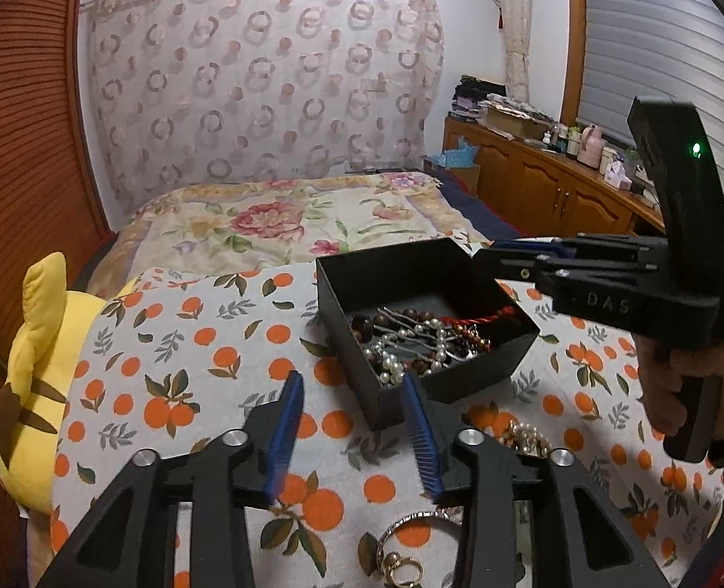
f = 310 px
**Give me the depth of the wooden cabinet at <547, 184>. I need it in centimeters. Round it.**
~135 cm

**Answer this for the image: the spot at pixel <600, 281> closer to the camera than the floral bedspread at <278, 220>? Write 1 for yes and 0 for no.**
1

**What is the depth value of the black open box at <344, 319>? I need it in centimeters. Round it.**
~20 cm

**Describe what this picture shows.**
A hand-held gripper reaches over a table with a fruit-patterned cloth, where an open box of jewellery sits in front of a bed with a floral cover.

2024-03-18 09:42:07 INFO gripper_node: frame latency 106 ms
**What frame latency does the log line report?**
106 ms

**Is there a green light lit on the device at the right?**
Yes, it's lit.

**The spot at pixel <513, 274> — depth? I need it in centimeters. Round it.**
~17 cm

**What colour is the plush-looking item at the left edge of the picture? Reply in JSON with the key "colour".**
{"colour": "yellow"}

